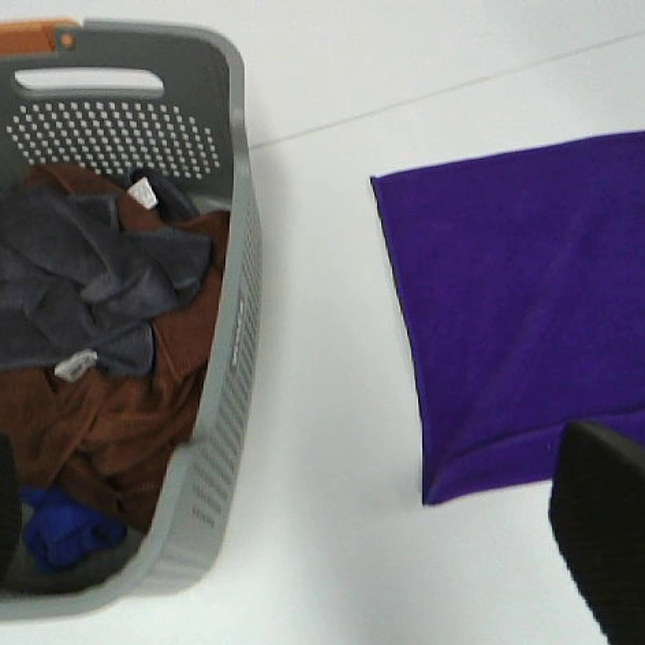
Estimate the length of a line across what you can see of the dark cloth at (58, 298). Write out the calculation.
Actual size ~ 13.1 cm
Edge pixels: (57, 191), (59, 361)
Apparent size = sqrt((59 - 57)**2 + (361 - 191)**2) = 170 px
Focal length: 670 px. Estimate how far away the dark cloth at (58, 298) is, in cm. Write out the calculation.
Depth = focal length * actual size / apparent size = 670 * 13.1 / 170 = 51.6 cm
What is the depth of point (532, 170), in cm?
60.9
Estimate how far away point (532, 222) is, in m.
0.586
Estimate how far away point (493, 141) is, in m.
0.629
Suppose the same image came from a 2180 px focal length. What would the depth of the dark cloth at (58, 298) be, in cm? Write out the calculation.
Depth = focal length * actual size / apparent size = 2180 * 13.1 / 170 = 168.0 cm
